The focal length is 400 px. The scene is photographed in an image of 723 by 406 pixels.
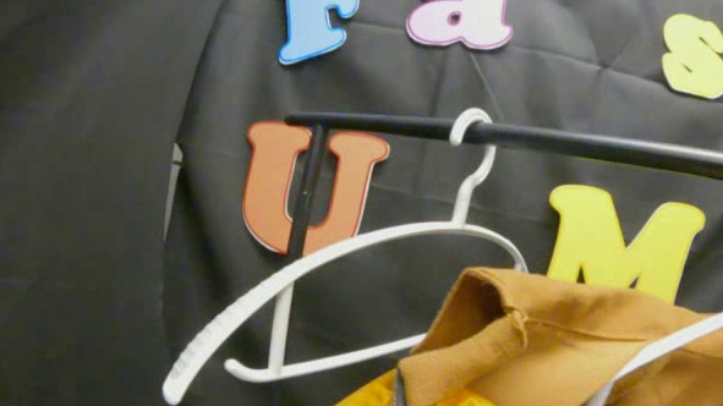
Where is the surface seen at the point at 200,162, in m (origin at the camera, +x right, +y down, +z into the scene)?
(-0.352, -0.098, 0.794)

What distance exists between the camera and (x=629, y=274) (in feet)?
1.932

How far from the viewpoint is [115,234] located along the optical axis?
27.38 inches

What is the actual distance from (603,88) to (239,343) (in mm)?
955

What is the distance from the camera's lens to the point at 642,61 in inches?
22.80

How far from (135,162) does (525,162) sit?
77.4 centimetres

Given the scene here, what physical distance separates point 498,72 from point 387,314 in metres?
0.563

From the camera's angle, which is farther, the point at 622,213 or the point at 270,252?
the point at 270,252

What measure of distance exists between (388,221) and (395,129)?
1.457ft

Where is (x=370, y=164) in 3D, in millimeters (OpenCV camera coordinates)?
(15, -81, 726)

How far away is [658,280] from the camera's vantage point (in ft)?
1.861

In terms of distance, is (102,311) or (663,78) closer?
(663,78)

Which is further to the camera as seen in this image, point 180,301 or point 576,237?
point 180,301

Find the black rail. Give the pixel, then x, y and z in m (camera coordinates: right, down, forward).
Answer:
[639,154], at (0.147, -0.030, 0.169)

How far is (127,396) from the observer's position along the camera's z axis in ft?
2.301

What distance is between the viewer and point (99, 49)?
1.975 ft

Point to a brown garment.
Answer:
(590,339)

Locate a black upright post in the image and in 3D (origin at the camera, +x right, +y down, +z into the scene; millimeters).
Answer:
(302, 192), at (-55, -11, 361)

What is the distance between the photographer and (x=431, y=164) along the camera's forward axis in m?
0.709

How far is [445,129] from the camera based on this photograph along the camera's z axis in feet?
0.836

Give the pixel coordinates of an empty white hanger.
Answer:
(345, 291)
